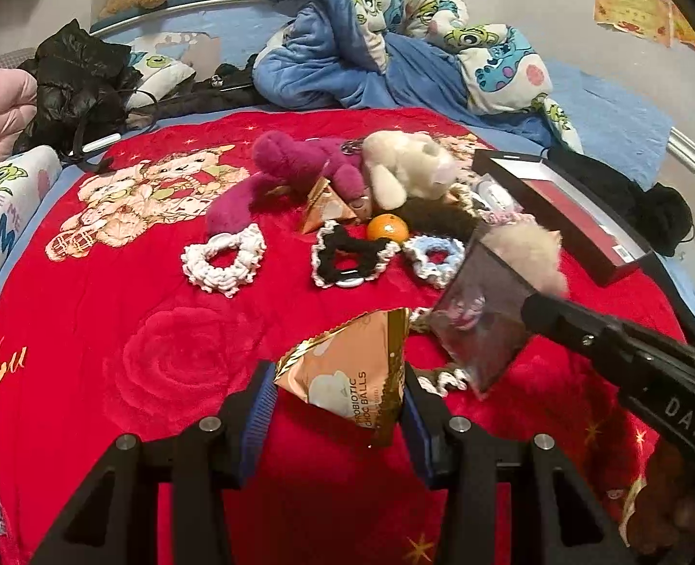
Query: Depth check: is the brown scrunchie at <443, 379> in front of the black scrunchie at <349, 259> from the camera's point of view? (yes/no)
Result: Yes
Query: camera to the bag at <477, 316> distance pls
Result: Roughly 16.3 centimetres
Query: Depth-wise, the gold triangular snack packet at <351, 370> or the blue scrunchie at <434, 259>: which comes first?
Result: The gold triangular snack packet
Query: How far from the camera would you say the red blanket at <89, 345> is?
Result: Roughly 15.2 centimetres
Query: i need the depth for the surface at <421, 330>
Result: Roughly 20.2 centimetres
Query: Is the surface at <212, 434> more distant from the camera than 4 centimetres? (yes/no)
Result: Yes
